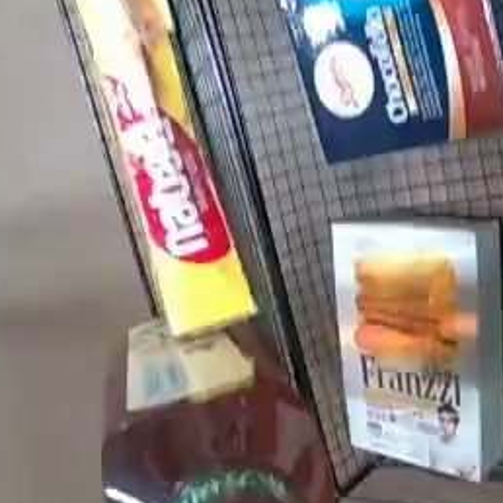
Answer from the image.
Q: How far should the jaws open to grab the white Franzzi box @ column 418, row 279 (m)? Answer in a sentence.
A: I'd estimate 0.103 metres.
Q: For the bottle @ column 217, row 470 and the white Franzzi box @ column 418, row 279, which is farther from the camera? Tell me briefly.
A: The white Franzzi box, I'd say.
